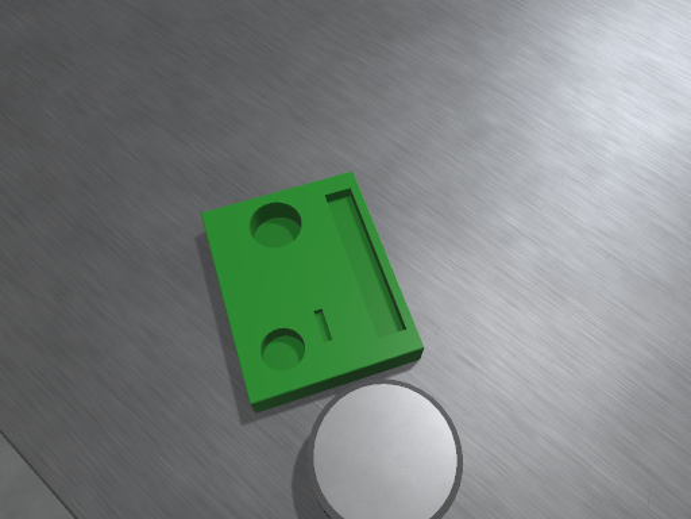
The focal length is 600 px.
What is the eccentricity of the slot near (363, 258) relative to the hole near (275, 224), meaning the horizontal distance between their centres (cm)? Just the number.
6.4

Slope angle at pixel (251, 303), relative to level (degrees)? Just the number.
0

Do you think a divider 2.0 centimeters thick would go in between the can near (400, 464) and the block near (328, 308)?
No

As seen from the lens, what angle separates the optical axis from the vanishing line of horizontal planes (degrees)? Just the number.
63

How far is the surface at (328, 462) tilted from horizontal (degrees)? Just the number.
0

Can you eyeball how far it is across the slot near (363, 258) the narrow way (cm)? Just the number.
1.9

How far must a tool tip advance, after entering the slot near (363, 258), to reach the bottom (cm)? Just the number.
1.0

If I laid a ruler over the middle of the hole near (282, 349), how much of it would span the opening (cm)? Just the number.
2.7

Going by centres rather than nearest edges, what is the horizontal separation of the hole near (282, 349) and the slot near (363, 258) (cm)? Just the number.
7.8

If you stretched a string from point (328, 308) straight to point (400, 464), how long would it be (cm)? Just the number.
10.2

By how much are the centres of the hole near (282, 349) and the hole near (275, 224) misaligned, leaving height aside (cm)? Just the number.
8.7

